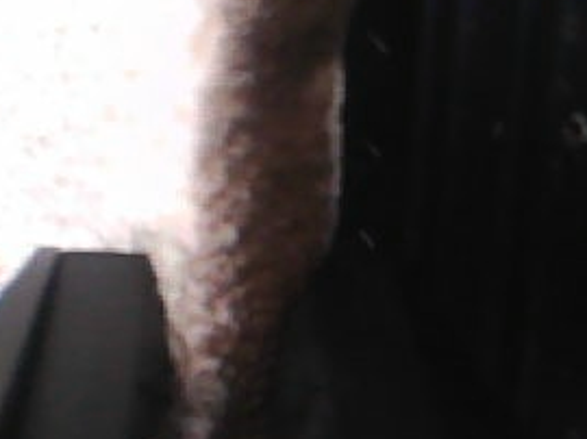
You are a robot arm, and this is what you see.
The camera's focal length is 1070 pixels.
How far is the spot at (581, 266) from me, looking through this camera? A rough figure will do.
Its depth is about 5 in.
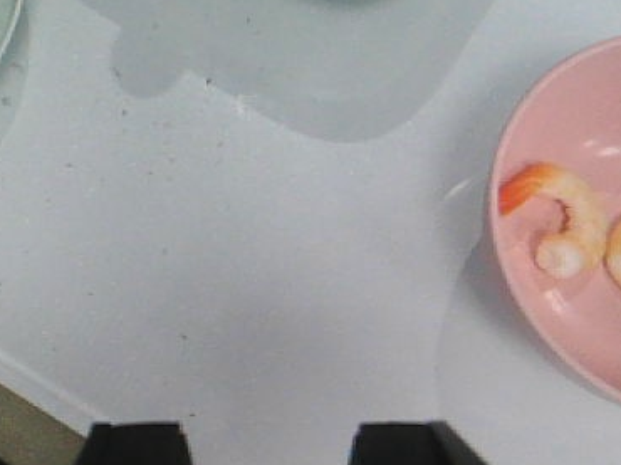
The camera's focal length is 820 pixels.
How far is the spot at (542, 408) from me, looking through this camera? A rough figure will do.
Its depth is about 12 in.
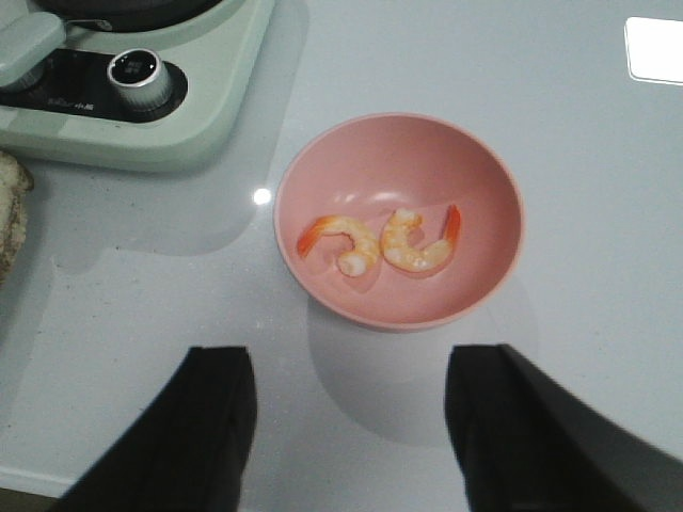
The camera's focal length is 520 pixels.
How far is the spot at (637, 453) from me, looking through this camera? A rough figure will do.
Its depth is about 3 in.
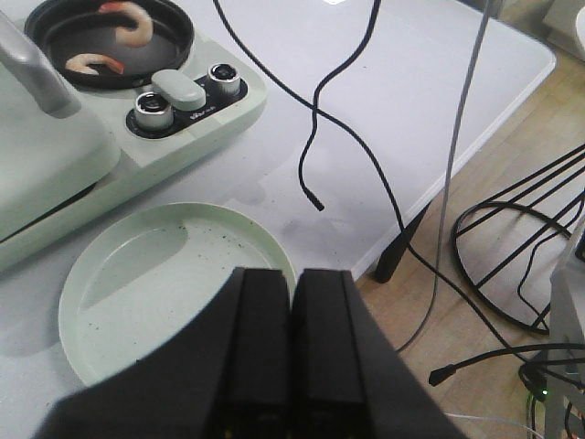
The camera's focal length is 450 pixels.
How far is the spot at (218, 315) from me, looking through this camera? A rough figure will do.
Its depth is about 3 in.
